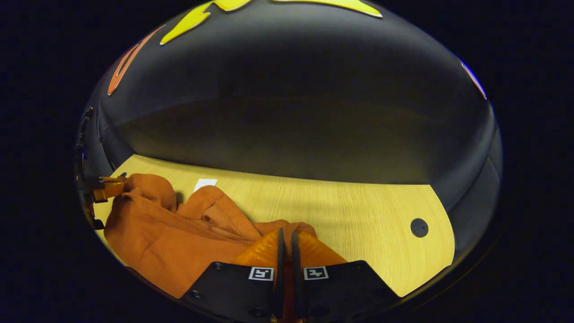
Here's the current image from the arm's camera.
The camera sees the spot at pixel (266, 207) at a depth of 8.6 inches.
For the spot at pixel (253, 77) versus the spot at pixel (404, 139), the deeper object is the spot at pixel (404, 139).
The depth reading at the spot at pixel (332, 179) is 10.6 inches.
